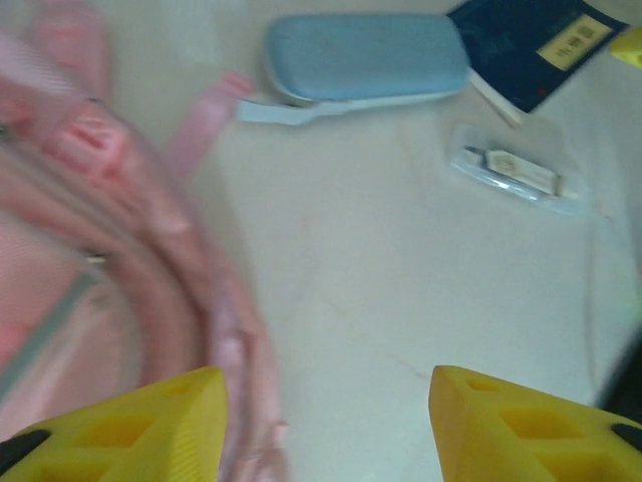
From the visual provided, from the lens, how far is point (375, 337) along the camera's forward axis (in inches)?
11.39

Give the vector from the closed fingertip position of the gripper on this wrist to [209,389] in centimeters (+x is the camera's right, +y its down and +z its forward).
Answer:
(-2.5, -0.3, -1.1)

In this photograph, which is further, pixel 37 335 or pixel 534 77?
pixel 534 77

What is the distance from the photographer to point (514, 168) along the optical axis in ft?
1.101

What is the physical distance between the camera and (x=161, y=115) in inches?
11.74

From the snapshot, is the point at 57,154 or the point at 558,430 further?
the point at 57,154

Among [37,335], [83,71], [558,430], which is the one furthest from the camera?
[83,71]

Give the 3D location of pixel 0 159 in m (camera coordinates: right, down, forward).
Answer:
(-0.169, -0.042, 0.205)

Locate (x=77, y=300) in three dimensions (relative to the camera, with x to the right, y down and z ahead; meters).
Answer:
(-0.125, 0.032, 0.200)

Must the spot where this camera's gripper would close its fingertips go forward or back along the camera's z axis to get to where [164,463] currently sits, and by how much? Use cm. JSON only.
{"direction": "back", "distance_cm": 3.2}

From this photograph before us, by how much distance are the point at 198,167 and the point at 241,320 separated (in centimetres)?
13.3

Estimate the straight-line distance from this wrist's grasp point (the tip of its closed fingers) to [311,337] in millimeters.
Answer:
190

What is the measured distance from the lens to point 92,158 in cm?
22.9

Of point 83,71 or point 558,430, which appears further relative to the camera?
point 83,71

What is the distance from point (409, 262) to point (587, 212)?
188 mm

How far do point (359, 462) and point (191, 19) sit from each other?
1.200 feet

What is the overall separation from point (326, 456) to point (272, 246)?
0.485ft

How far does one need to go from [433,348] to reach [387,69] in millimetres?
219

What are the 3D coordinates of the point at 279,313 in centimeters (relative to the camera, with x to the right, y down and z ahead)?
(-3.0, 5.3, 27.9)

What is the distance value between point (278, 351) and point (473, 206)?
203 mm

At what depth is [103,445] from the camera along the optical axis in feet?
0.215

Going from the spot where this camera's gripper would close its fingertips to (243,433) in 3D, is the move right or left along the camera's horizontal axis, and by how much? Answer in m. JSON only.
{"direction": "left", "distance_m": 0.041}

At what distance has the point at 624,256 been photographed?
35.7 cm

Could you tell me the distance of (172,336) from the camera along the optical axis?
20.6cm

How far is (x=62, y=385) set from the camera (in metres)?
0.191

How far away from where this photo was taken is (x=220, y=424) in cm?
9.0

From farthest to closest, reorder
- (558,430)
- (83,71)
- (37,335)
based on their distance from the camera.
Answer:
(83,71) > (37,335) > (558,430)
